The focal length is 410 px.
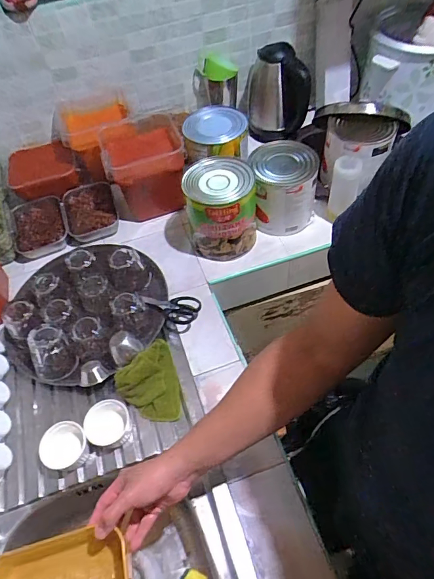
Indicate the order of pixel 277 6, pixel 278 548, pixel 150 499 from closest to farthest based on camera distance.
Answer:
pixel 150 499 → pixel 278 548 → pixel 277 6

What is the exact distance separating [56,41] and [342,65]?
761 millimetres

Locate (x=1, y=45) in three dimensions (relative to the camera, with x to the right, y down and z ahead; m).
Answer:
(-0.496, -0.561, 0.940)

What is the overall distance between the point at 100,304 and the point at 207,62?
701 mm

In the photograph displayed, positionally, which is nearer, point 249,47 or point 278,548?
point 278,548

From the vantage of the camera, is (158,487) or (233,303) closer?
(158,487)

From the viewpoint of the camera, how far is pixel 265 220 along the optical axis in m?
0.94

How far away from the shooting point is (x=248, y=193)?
0.82 metres

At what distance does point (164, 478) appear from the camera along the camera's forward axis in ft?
1.82

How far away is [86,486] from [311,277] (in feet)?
2.18

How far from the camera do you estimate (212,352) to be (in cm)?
80.7

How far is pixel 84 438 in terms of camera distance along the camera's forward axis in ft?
2.27

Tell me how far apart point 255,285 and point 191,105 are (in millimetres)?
611

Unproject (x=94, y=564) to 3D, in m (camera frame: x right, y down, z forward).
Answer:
(-0.174, 0.389, 0.579)

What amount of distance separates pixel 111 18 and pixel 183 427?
95.9 cm

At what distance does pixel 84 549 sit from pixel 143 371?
0.28 metres

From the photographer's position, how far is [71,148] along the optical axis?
3.435ft

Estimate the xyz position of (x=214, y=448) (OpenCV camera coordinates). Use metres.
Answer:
(-0.003, 0.214, 0.550)

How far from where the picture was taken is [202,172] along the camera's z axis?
86.5 cm

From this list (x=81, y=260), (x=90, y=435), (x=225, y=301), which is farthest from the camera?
(x=225, y=301)

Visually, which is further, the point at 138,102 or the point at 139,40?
the point at 138,102

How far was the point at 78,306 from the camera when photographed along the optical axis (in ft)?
2.73

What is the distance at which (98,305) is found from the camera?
850mm
